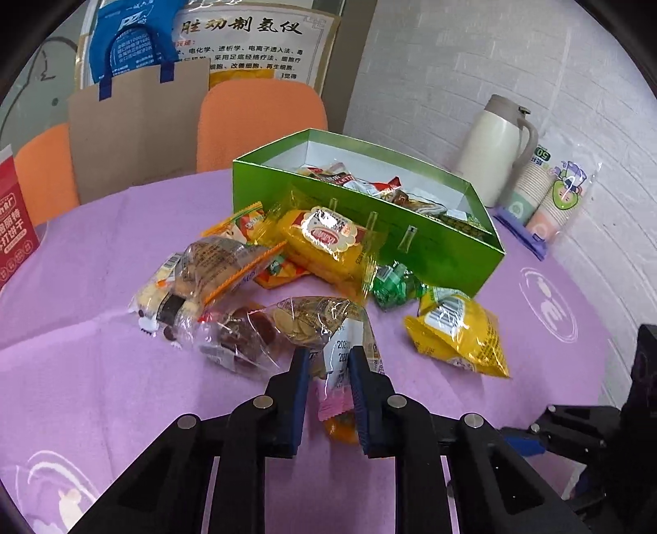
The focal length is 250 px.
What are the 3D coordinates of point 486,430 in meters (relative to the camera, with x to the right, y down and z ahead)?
(0.049, 0.045, 0.059)

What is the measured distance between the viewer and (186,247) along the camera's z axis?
8.57 inches

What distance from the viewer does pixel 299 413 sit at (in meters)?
0.080

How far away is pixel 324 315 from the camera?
0.402 ft

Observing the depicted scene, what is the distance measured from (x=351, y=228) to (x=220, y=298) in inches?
4.16

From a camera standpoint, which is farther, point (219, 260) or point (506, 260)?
point (506, 260)

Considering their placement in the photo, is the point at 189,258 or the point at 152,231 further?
the point at 152,231

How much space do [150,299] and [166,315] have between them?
2.3 centimetres

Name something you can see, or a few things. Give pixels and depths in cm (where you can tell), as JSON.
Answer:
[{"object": "green box", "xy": [411, 247], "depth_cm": 22.1}, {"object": "yellow cake packet", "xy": [329, 242], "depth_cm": 18.1}, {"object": "cream thermos", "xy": [493, 160], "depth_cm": 39.6}, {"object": "green candy", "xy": [394, 284], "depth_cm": 19.1}, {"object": "cardboard bag", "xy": [136, 136]}]

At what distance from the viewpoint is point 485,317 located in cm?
17.1

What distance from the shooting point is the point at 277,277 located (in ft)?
0.660

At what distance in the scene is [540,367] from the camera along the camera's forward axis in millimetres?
197

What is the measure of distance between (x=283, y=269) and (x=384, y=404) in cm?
15.0

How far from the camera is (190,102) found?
1.509 feet

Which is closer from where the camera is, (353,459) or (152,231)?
(353,459)

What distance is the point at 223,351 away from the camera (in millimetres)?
124

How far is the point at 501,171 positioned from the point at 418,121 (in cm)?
36.9

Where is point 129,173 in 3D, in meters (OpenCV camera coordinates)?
(-0.549, -0.317, 0.476)
